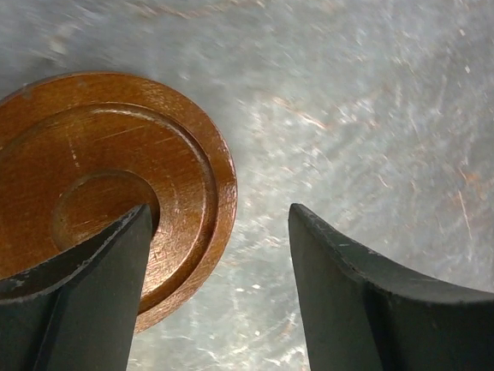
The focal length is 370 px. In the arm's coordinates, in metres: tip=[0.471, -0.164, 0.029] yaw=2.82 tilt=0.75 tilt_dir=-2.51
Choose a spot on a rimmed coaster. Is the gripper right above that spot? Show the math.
Rimmed coaster: pixel (77, 192)
Where the gripper would land: (205, 202)
Offset right in the picture ≈ -0.051 m
Offset up in the picture ≈ 0.014 m
Picture right, in the arm's axes = (cos(yaw), sin(yaw)) = (cos(2.82), sin(2.82)) = (-0.949, 0.316)
Picture up, in the arm's axes = (-sin(yaw), cos(yaw)) = (-0.316, -0.949)
Move = offset right × picture right + offset up × picture up = -0.051 × (-0.949, 0.316) + 0.014 × (-0.316, -0.949) = (0.044, -0.029) m
New position = tip + move = (0.471, -0.164) + (0.044, -0.029) = (0.515, -0.193) m
Distance to move = √(0.044² + (-0.029)²) = 0.053 m
Lined up (within 0.02 m)? 0.053 ≥ 0.02, so no
